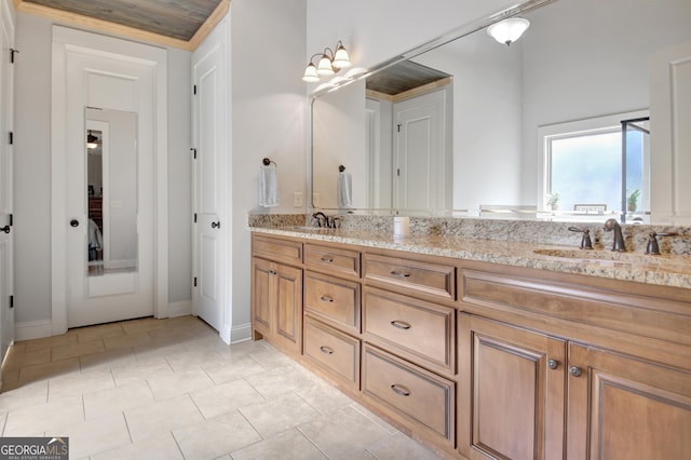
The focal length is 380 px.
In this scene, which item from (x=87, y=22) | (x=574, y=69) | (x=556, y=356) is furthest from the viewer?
(x=87, y=22)

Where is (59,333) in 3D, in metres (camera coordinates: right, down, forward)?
(-2.31, 0.84, 3.12)

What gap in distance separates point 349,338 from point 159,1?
289 centimetres

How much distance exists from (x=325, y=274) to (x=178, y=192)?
2.21 m

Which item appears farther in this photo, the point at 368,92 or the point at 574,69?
the point at 368,92

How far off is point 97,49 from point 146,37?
0.42 m

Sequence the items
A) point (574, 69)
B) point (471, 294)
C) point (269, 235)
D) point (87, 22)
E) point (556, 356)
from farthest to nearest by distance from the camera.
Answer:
point (87, 22), point (269, 235), point (574, 69), point (471, 294), point (556, 356)

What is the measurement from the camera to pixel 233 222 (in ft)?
9.56

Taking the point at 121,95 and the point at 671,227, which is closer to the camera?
the point at 671,227

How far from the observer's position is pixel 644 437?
977 mm

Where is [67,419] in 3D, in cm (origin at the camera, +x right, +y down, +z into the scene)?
(-135, 92, 187)

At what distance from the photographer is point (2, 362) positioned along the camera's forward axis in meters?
2.48

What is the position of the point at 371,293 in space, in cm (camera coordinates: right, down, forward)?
(13, 30, 182)

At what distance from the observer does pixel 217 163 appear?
3.11m

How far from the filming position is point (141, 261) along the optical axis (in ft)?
11.6

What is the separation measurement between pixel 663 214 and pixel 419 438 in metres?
1.31

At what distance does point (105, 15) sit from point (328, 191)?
93.2 inches

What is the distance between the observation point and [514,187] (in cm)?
183

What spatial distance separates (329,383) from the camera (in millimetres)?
2246

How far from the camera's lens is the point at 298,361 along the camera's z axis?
8.27 feet

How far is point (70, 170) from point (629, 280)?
3.78 metres

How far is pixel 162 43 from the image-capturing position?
3549 millimetres

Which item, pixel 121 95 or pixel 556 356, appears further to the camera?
pixel 121 95
